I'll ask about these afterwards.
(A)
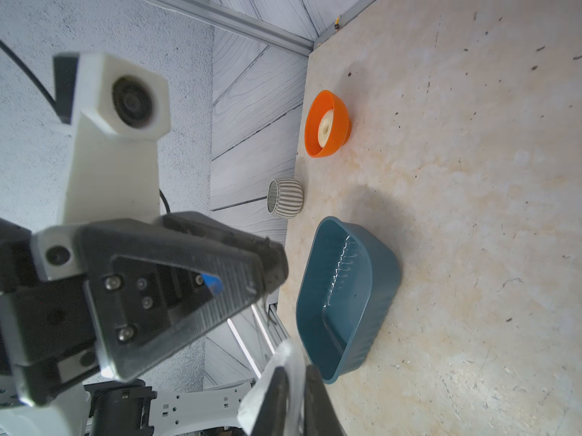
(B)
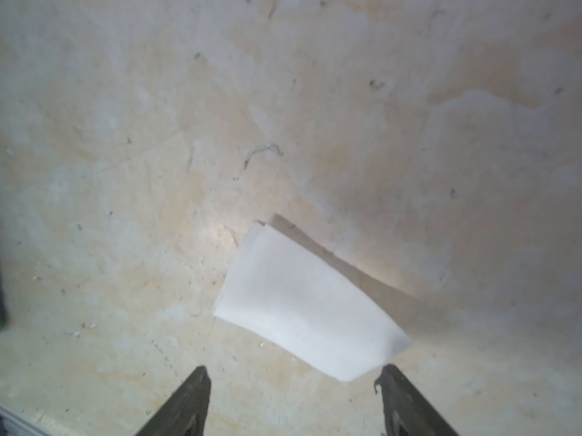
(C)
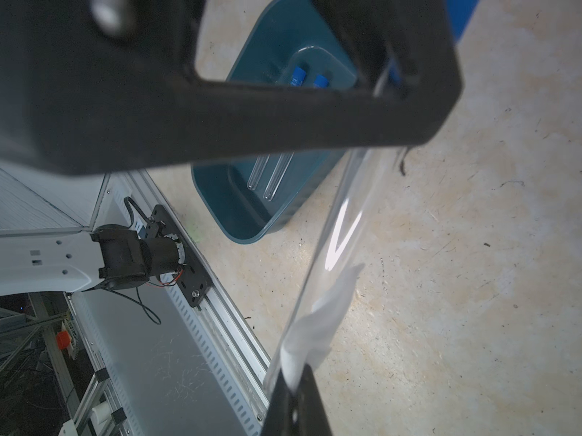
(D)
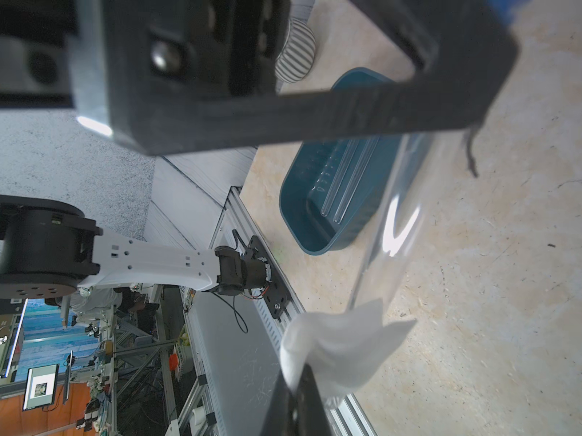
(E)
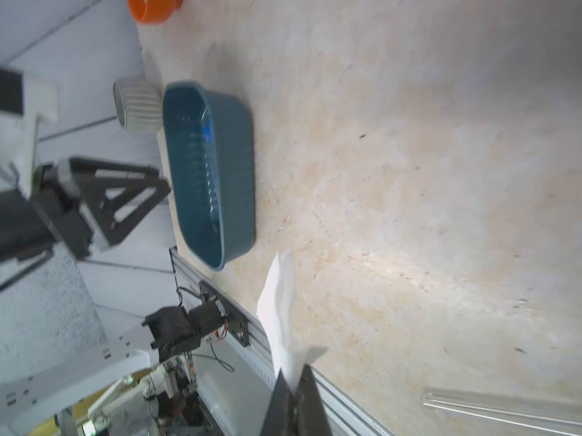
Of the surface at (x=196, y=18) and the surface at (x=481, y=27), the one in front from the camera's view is the surface at (x=481, y=27).
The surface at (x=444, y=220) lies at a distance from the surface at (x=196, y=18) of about 42.4 cm.
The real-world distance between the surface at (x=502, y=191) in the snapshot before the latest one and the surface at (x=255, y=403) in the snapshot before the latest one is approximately 59.2 cm.
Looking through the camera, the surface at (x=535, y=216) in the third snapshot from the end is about 20.7 cm away.
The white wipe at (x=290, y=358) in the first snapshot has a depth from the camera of 8.9 cm.
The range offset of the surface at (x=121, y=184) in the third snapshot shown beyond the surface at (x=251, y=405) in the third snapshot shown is 18.1 cm.
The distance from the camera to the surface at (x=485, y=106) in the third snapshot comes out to 22.5 cm.
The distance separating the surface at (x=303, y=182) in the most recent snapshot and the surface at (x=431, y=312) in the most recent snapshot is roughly 17.9 cm.
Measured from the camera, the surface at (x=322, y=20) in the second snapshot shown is 7.9 cm away.
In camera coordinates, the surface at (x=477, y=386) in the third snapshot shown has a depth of 22.9 cm.
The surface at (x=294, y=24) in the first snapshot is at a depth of 57.4 cm.
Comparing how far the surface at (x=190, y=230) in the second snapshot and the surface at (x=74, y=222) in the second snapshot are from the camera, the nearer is the surface at (x=190, y=230) in the second snapshot.
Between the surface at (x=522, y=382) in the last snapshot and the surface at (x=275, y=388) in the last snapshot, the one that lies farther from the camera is the surface at (x=522, y=382) in the last snapshot.
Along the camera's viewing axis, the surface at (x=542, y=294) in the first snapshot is 20.0 cm out.
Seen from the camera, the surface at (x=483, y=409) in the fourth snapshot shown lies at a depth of 24.2 cm.
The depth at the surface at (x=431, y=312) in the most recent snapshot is 21.0 cm.
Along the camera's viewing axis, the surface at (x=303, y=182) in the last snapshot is 29.1 cm out.
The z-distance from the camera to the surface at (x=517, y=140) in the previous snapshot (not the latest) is 25.1 cm.
